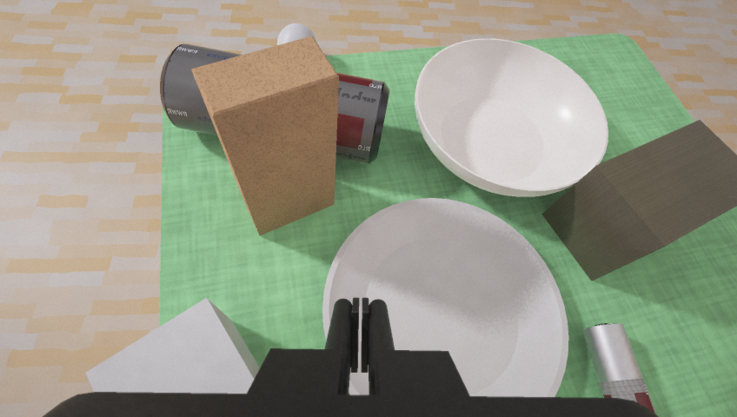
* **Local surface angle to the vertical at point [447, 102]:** 56°
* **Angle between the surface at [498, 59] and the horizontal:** 61°
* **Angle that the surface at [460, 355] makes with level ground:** 0°
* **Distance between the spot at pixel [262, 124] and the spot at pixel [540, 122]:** 8.7 inches
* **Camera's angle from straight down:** 28°
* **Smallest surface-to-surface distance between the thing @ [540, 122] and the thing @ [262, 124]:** 2.5 inches
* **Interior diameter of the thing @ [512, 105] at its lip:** 4.9 inches
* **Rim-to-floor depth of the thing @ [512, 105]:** 1.3 inches
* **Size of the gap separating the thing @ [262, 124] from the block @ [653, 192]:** 5.6 inches
